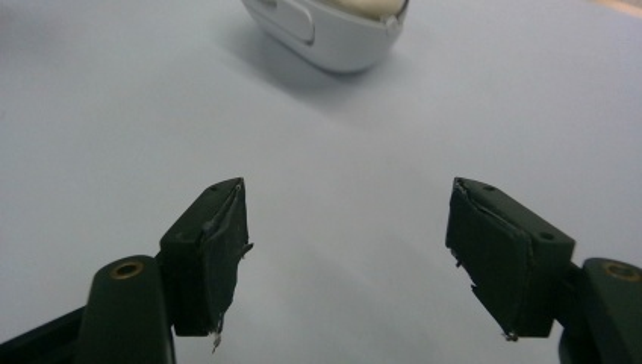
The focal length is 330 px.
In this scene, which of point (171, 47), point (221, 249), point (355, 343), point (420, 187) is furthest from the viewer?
point (171, 47)

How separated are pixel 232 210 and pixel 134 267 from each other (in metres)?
0.025

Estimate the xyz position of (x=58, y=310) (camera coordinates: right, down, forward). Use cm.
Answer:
(-13.0, 6.4, 16.2)

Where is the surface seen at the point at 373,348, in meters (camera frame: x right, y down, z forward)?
(0.024, 0.077, 0.152)

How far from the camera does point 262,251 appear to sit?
17.7cm

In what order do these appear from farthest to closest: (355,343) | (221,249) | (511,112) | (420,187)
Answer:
(511,112) > (420,187) > (355,343) > (221,249)

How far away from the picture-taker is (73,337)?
61 millimetres

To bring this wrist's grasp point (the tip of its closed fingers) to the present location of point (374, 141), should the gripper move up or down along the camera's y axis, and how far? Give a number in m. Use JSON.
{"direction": "up", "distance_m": 0.032}

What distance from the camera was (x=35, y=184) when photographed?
20.2cm

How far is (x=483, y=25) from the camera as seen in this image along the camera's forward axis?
27.8cm

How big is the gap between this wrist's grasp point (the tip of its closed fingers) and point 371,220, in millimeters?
77

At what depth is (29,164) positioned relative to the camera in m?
0.210

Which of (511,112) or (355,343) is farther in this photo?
(511,112)

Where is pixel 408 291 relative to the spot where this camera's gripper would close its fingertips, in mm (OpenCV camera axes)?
(35, 49, 52)

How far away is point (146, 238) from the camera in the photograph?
0.182 m

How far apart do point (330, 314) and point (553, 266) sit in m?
0.112

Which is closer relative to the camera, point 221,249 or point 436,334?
point 221,249

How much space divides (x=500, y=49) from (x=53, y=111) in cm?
34.0

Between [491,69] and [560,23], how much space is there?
0.303ft

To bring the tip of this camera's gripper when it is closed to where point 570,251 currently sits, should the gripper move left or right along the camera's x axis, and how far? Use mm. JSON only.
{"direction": "right", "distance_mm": 42}

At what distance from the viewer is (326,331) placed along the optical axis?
155 millimetres

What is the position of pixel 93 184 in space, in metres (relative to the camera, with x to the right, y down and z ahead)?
(-0.140, 0.002, 0.201)

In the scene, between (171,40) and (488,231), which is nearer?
(488,231)

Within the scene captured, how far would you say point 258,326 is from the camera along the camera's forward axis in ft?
0.515

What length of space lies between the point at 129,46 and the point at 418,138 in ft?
0.803

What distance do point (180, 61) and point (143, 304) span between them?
24.6cm

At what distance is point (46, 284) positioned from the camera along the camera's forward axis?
0.169 meters
